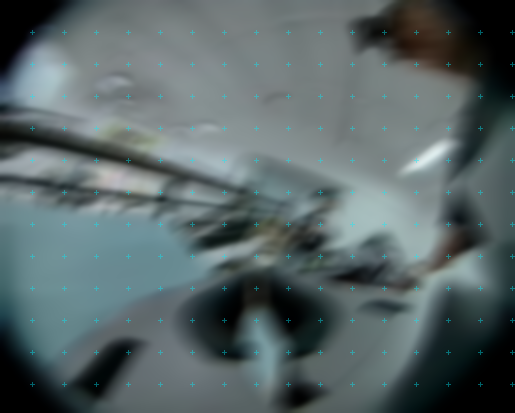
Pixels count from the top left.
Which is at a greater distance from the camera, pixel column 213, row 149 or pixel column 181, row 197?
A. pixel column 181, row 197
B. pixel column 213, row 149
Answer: B
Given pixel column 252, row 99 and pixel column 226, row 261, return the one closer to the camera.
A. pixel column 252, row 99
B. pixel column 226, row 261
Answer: B
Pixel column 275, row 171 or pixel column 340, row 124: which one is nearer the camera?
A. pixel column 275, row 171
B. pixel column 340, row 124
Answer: B
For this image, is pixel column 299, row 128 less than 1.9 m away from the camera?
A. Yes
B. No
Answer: B
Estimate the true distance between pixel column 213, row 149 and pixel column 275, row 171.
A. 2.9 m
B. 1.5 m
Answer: A
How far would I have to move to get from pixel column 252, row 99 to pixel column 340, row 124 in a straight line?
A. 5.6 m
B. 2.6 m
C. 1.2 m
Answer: B
